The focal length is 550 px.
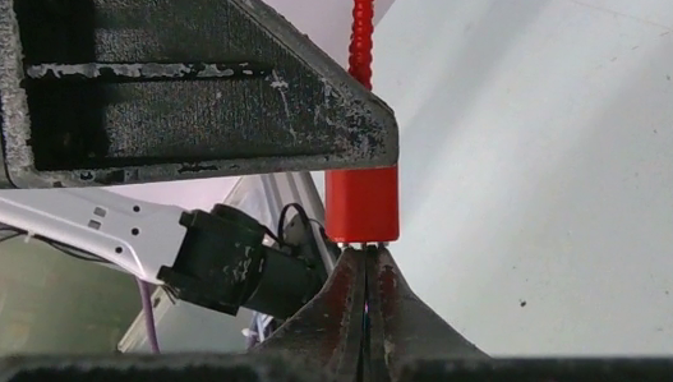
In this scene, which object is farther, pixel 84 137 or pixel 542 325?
pixel 542 325

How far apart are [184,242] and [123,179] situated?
0.354 meters

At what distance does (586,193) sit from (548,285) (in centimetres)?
6.4

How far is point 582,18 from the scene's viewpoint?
406 mm

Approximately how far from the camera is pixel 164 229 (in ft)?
1.490

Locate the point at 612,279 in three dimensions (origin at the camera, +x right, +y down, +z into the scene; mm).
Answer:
(160, 51, 307)

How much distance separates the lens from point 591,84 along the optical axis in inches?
14.72

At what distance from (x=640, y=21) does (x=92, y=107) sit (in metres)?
0.367

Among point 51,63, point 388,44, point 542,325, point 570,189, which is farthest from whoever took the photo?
point 388,44

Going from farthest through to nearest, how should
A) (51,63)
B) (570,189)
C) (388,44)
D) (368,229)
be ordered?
(388,44)
(570,189)
(368,229)
(51,63)

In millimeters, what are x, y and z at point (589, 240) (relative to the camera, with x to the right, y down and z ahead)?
(156, 31, 329)

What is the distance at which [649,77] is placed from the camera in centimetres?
33.9

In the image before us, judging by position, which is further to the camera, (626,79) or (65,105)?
(626,79)

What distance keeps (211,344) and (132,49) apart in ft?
2.004

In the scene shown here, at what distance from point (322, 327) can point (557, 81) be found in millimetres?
370

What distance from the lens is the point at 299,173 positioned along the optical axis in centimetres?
67.7

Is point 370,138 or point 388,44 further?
point 388,44

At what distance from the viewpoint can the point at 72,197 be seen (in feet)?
1.396

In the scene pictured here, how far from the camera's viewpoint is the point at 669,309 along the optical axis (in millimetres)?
275

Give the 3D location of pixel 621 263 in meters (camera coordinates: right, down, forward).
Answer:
(0.164, 0.042, 0.306)

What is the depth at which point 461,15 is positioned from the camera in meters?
0.540

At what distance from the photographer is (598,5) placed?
1.309 ft

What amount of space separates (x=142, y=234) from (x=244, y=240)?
3.29 inches
